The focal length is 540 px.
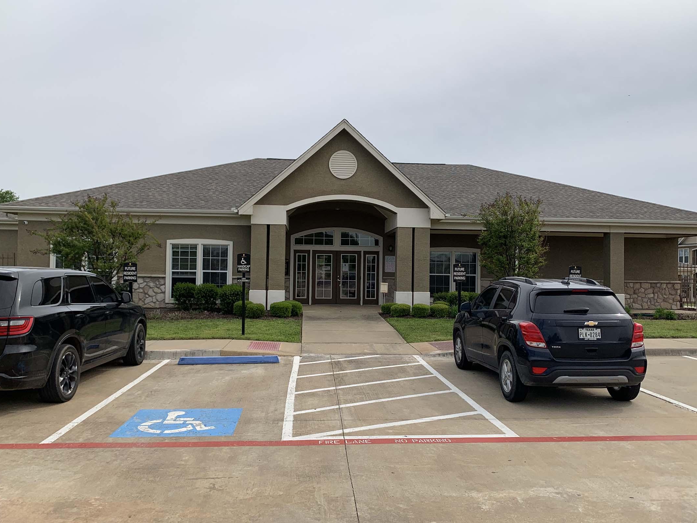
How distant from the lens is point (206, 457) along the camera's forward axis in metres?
5.34

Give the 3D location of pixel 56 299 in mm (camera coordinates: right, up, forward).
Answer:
(-4043, -521, 7500)

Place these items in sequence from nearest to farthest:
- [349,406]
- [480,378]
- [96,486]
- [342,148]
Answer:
[96,486], [349,406], [480,378], [342,148]

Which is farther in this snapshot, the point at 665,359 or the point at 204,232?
the point at 204,232

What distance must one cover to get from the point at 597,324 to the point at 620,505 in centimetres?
327

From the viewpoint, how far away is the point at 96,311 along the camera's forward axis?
8.33 m

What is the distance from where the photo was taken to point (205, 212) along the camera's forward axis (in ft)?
60.5

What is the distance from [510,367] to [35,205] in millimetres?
17173

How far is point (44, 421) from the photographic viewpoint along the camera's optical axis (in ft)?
21.6

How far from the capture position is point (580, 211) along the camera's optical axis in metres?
20.0

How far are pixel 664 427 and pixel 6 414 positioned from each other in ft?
26.8

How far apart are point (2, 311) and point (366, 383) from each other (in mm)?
5256

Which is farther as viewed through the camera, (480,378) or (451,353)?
(451,353)

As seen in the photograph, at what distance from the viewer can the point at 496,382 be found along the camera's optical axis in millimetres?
8922

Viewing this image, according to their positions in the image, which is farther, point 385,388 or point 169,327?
point 169,327

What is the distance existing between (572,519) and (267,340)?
30.9ft

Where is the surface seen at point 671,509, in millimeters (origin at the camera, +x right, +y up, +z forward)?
(2537, -1945, 4178)

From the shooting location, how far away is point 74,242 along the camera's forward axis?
14.7 m

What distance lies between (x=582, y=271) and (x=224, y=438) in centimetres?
1941

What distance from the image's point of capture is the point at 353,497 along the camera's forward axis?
4387 millimetres

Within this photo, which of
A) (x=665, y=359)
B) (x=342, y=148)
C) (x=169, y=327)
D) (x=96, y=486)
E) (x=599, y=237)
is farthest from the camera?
(x=599, y=237)

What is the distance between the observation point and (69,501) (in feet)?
14.1

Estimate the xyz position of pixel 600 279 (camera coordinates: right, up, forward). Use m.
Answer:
(10.44, -0.76, 22.08)
